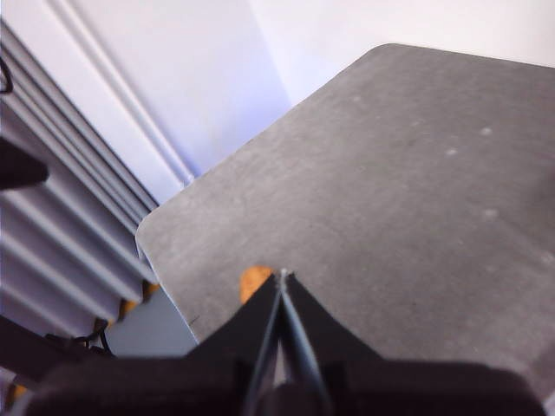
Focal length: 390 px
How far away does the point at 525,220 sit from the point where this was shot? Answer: 0.52 m, roughly.
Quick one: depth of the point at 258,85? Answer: The camera is 1.30 m from the point at 258,85.
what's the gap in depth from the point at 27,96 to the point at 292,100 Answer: Estimated 0.32 m.
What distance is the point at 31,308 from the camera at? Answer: Maybe 1.43 m.
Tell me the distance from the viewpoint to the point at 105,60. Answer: The camera is 1.10 m from the point at 105,60.
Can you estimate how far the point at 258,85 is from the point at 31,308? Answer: ~1.14 m
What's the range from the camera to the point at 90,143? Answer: Somewhere near 1.26 m.
